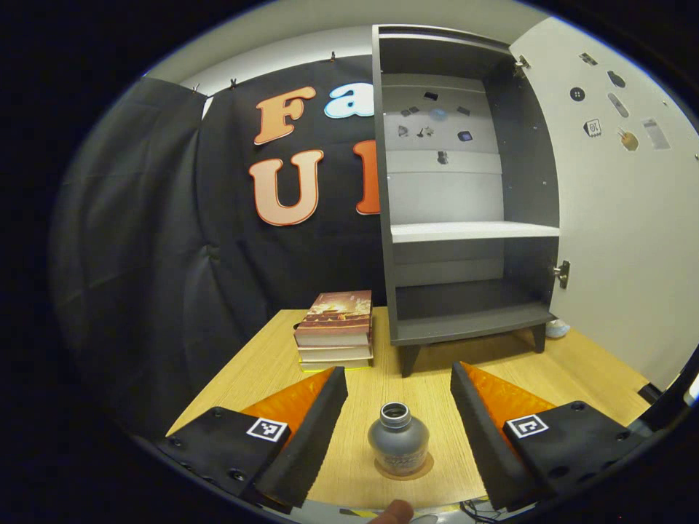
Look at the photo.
What's the camera depth reading for point 589,250? [cm] Answer: Roughly 23.5 centimeters
Where along the depth axis is point 280,207, counting from the camera? [cm] Answer: Roughly 89.7 centimeters
how far away is point 512,425 from the camera in this shot
[cm] Answer: Roughly 5.1 centimeters
Find the distance between point 569,249 and the camera. [cm] Answer: Roughly 29.2 centimeters
how far away is point 505,246 from point 569,249
[cm] Answer: Roughly 30.2 centimeters
How far off is point 429,269 from whoever took this picture? [cm] Answer: Roughly 64.3 centimeters
